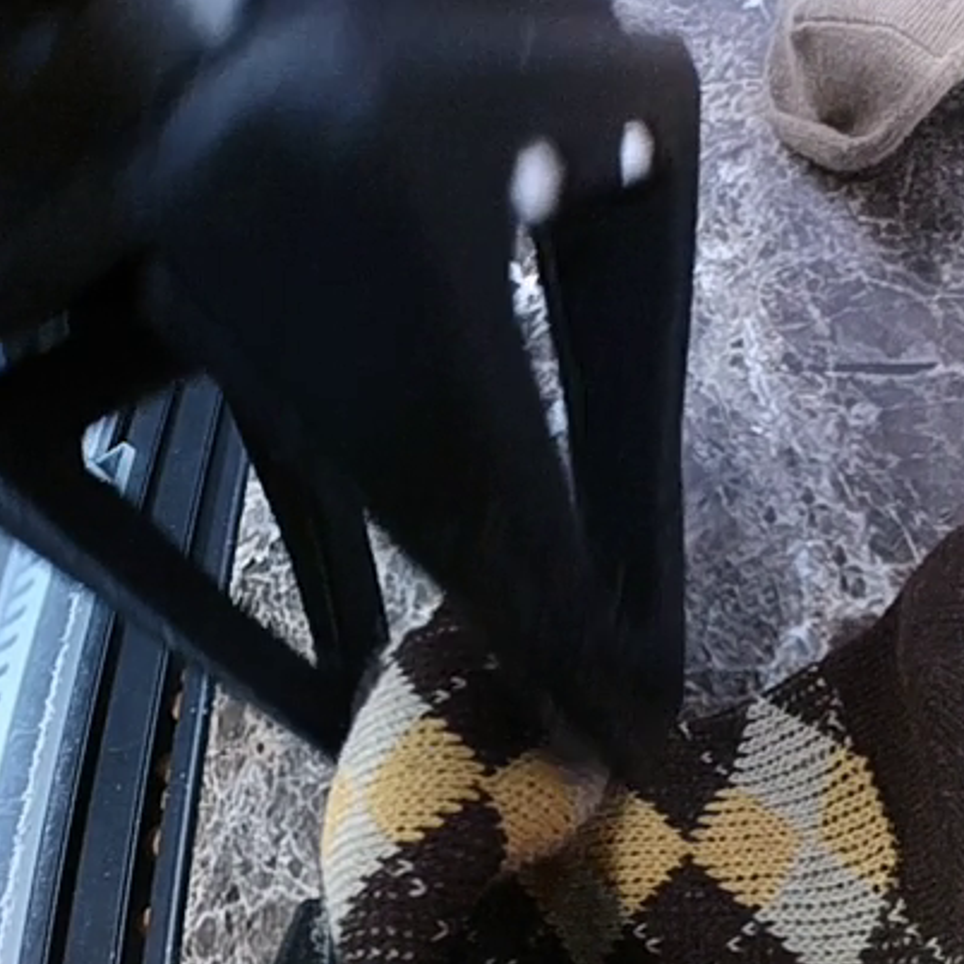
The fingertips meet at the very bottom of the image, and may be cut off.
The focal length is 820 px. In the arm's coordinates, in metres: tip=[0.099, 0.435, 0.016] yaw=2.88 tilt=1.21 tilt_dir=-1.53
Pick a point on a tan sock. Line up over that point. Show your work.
Tan sock: at (888, 22)
Where the gripper would land: (462, 948)
Offset right in the picture: about 0.116 m
Offset up in the picture: about 0.116 m
Picture right, in the arm's axes = (cos(yaw), sin(yaw)) = (cos(2.88), sin(2.88)) = (-0.966, 0.259)
Picture up, in the arm's axes = (-sin(yaw), cos(yaw)) = (-0.259, -0.966)
Move = offset right * picture right + offset up * picture up = 0.116 * (-0.966, 0.259) + 0.116 * (-0.259, -0.966) = (-0.142, -0.082) m
New position = tip + move = (0.099, 0.435) + (-0.142, -0.082) = (-0.043, 0.353) m
Length of the move = sqrt((-0.142)^2 + (-0.082)^2) = 0.164 m
Lined up to begin with (within 0.02 m)? 0.164 >= 0.02, so no
